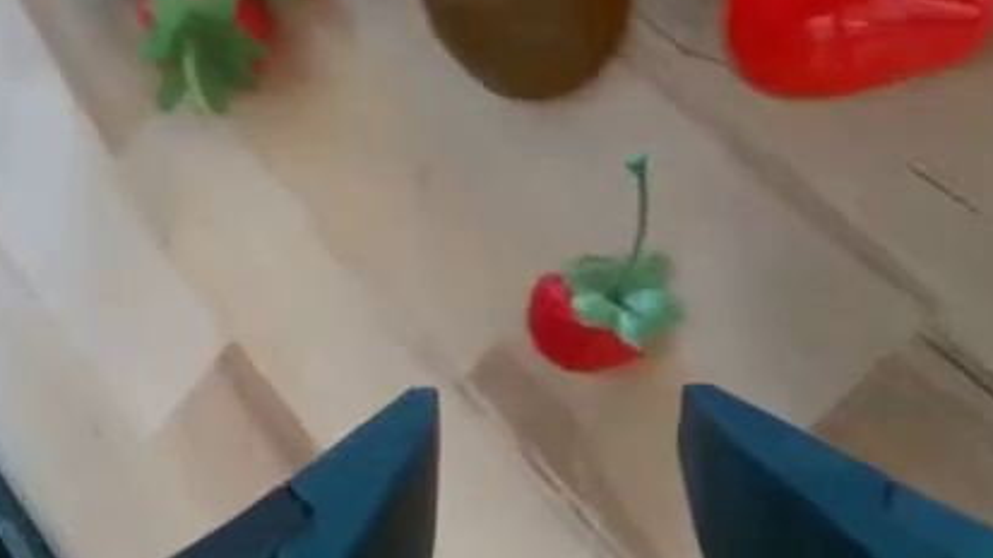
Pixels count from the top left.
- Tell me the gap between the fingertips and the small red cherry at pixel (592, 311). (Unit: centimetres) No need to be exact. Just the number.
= 6
